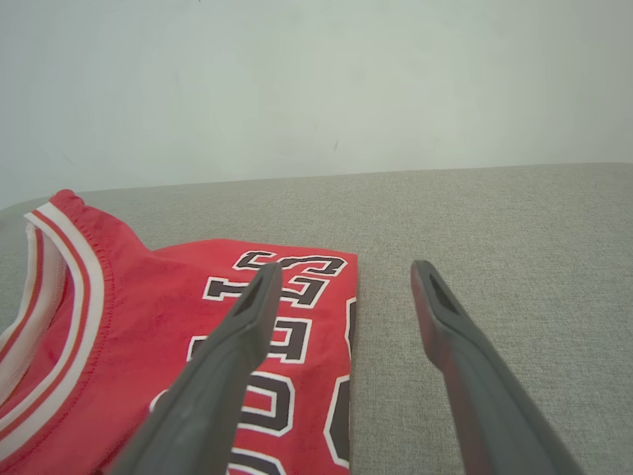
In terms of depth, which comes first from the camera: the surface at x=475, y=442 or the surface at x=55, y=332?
the surface at x=475, y=442
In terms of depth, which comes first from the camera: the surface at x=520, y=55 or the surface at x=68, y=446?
the surface at x=68, y=446
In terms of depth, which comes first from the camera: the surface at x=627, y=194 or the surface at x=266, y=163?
the surface at x=627, y=194
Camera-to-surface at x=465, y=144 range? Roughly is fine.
0.56 meters
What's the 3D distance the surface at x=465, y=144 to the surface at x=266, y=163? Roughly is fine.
0.37 meters
